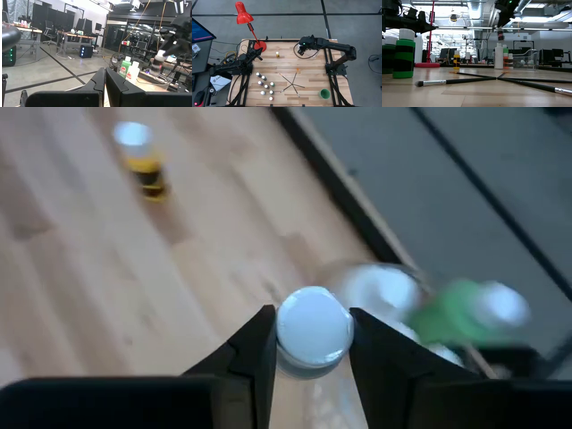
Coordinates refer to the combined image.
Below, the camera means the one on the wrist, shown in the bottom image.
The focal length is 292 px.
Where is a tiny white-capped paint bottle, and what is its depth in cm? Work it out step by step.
Position in the image: (311, 329)
Edges: (314, 286), (314, 377)
Span in the image = 377 - 286 = 91 px
Real span ~ 3.1 cm
Depth = focal length * real span / span in the image = 292 * 3.1 / 91 = 9.9 cm
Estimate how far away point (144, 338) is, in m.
0.31
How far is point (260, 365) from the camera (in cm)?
6.7
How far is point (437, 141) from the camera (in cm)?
171.3
